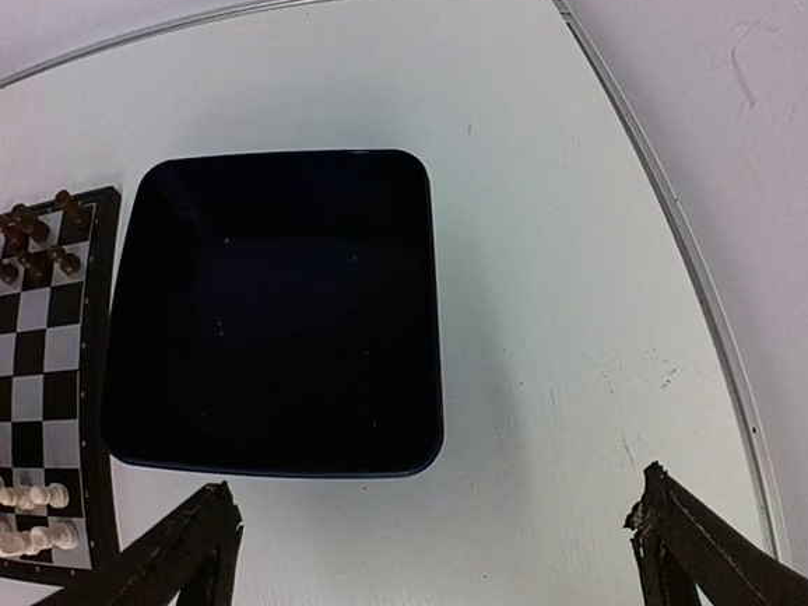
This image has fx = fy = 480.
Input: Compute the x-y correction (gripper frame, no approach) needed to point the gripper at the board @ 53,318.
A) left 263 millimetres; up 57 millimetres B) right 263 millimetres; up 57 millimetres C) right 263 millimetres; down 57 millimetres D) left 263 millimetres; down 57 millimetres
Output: D
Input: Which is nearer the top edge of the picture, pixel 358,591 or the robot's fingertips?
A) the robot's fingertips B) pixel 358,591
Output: A
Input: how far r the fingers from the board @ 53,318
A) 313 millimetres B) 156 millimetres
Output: A
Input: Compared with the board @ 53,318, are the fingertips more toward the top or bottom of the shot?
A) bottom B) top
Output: A
